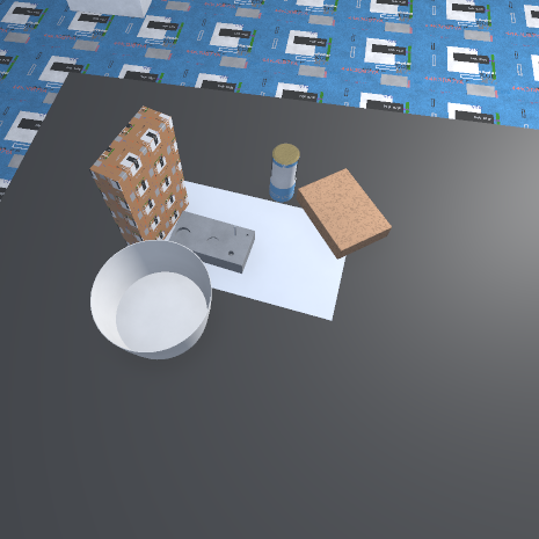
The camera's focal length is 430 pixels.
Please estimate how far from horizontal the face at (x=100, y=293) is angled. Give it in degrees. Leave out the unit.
83
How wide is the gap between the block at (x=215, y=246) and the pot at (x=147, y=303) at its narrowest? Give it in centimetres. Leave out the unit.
3.5
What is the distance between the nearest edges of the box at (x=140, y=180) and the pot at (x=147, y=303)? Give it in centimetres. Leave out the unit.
2.1
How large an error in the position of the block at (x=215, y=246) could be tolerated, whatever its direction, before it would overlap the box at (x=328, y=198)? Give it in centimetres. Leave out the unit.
12.7
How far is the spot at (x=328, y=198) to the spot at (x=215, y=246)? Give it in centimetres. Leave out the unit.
25.7
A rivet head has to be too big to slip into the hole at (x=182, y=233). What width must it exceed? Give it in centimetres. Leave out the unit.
3.1
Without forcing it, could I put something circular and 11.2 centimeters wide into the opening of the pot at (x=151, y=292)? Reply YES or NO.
YES
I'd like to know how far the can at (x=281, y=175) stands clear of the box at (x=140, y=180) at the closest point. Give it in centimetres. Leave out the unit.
17.8
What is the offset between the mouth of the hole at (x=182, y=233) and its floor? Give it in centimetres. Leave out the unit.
0.9
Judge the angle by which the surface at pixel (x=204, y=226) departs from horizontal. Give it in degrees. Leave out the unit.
0
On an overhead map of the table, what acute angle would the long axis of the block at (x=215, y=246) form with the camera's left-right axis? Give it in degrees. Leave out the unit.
17
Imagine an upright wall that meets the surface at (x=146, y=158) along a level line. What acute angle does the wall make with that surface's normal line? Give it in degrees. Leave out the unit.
89
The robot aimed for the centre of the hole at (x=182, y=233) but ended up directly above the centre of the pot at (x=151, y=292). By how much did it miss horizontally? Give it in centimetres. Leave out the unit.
16.1
